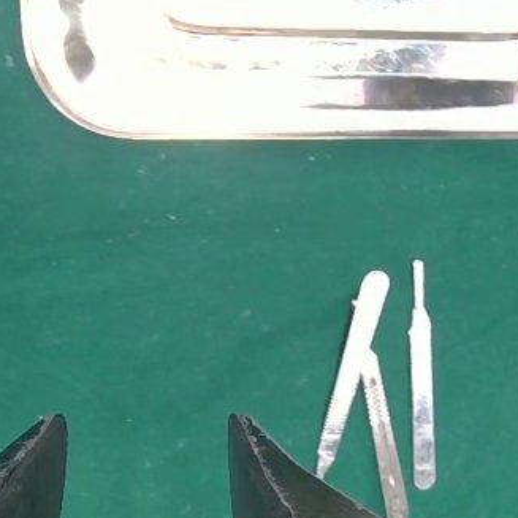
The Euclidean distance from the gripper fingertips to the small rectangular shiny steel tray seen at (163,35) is 15 centimeters.
